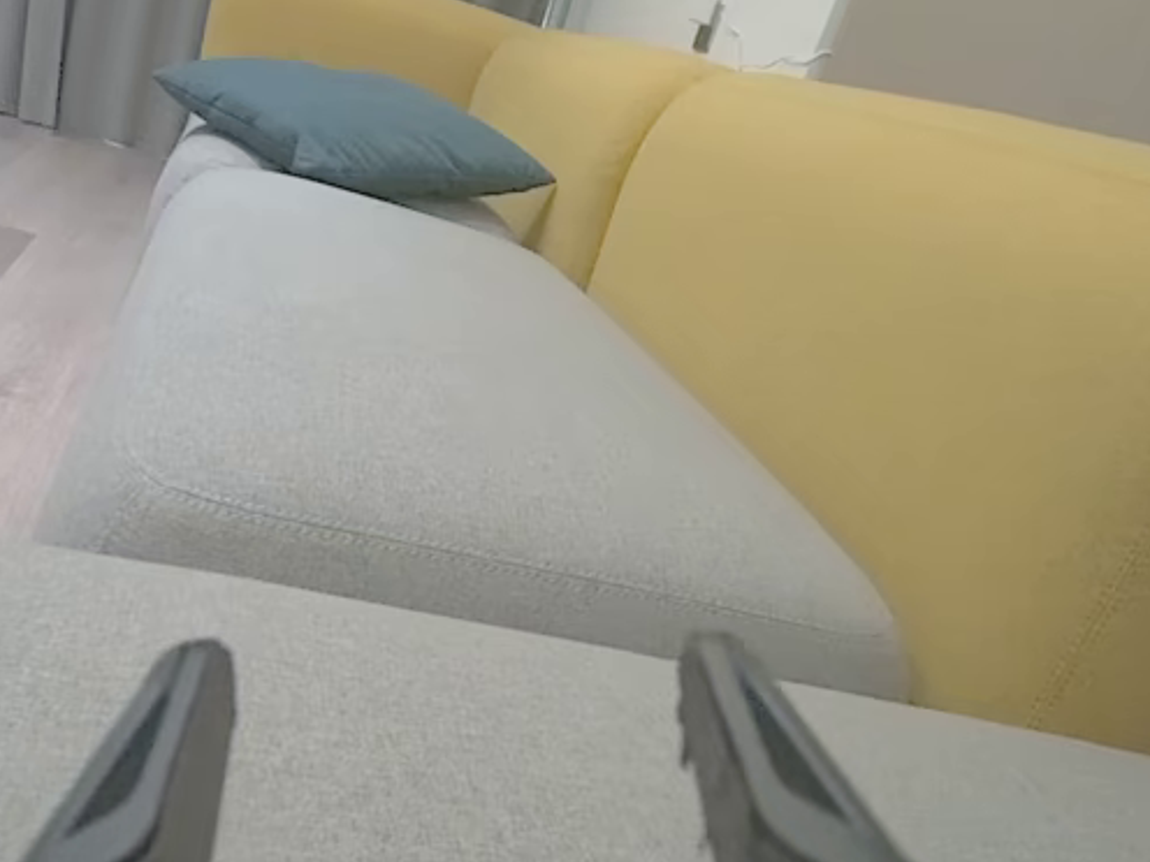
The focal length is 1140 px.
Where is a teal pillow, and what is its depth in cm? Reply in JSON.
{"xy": [360, 133], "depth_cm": 164.7}
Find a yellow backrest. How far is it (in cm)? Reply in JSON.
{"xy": [1144, 388], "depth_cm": 67.6}
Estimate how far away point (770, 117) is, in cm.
128.6
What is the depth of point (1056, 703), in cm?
72.4
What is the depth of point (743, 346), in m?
1.167
